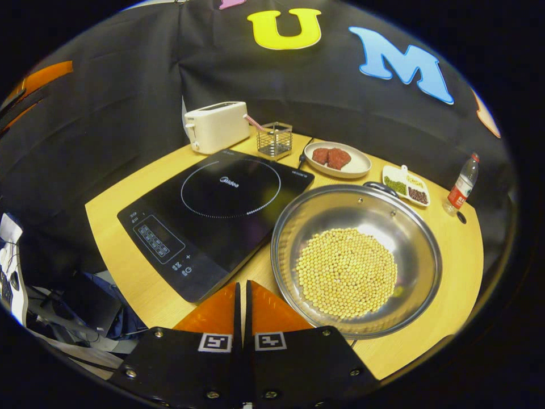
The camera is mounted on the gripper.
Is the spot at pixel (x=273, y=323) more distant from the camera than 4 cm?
yes
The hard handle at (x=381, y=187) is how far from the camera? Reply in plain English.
Seen from the camera, the hard handle at (x=381, y=187) lies at a depth of 31.0 cm.
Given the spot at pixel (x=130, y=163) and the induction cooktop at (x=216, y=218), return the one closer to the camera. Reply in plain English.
Of the spot at pixel (x=130, y=163) and the induction cooktop at (x=216, y=218), the one in front from the camera's view is the induction cooktop at (x=216, y=218).
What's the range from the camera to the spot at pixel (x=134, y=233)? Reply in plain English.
From the lens, the spot at pixel (x=134, y=233) is about 23.2 cm away.
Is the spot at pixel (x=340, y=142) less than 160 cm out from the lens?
yes
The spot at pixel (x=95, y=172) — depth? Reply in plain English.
From the lens, the spot at pixel (x=95, y=172) is about 58.2 cm away.
